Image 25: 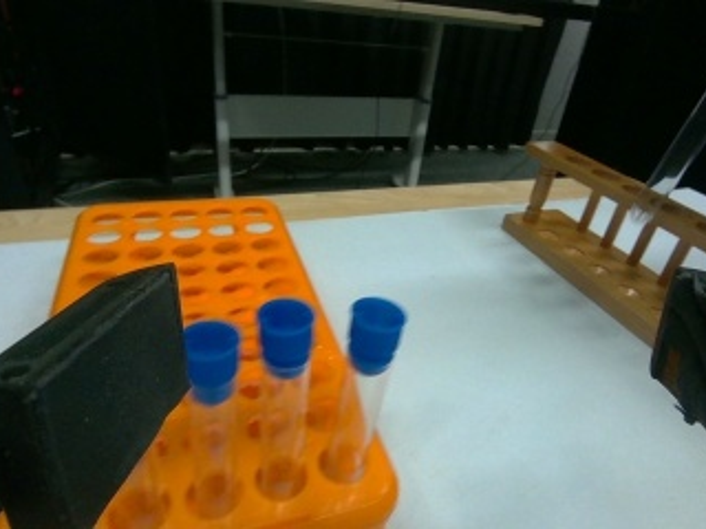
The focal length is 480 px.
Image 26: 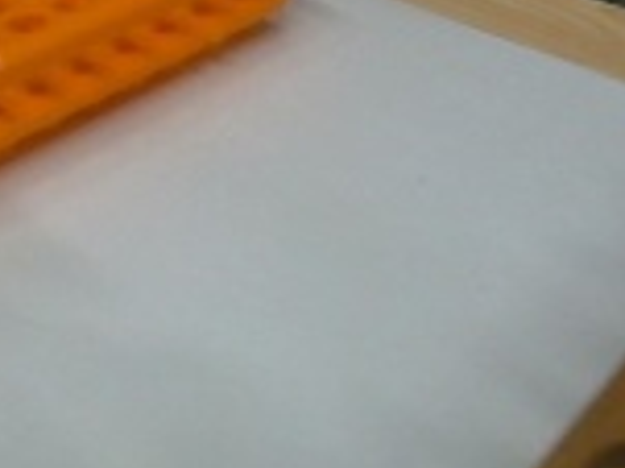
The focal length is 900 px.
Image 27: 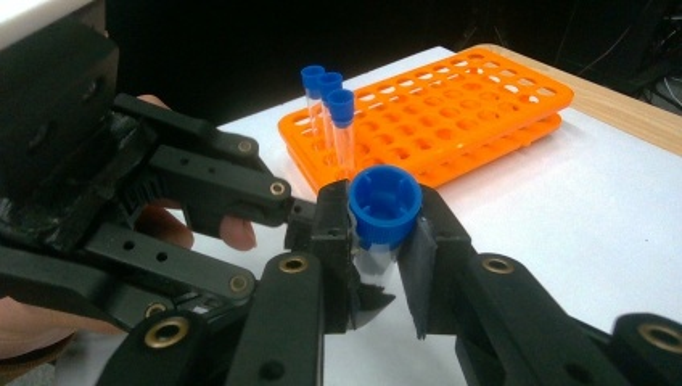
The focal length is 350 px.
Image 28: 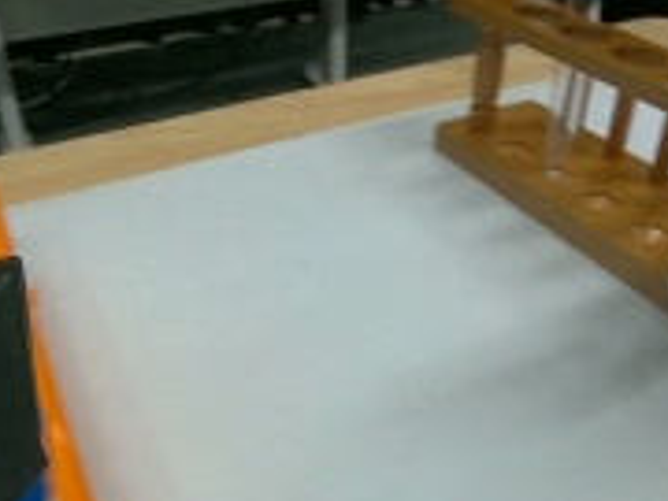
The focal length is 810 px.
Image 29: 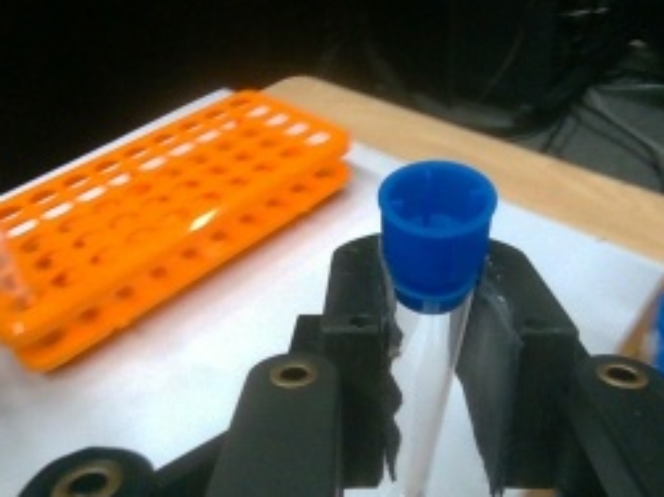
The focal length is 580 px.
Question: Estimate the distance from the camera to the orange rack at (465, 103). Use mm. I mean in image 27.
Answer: 312 mm

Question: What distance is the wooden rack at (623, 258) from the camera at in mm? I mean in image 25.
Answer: 398 mm

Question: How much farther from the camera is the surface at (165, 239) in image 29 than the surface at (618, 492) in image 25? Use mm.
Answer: 103 mm

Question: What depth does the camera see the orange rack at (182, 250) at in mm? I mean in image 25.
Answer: 287 mm

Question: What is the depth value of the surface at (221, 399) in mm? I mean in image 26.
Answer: 260 mm

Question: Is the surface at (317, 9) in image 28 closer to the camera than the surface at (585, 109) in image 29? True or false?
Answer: false

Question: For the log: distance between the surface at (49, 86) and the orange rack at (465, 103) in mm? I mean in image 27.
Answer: 297 mm

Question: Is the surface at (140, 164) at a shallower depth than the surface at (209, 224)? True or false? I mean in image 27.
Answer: true

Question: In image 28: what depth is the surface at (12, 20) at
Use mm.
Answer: 1614 mm

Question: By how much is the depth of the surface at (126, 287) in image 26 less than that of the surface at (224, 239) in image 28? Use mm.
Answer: 71 mm

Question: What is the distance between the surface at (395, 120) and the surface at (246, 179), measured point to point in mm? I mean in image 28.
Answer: 104 mm

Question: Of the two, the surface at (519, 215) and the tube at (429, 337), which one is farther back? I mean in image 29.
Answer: the surface at (519, 215)

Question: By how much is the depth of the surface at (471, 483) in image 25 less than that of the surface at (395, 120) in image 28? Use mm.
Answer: 241 mm

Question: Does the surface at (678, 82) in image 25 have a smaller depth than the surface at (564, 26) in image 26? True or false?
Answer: false

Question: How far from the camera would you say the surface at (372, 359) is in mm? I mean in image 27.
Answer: 210 mm

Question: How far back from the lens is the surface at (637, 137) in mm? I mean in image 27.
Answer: 351 mm

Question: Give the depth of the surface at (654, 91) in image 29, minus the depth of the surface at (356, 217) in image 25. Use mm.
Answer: 1291 mm

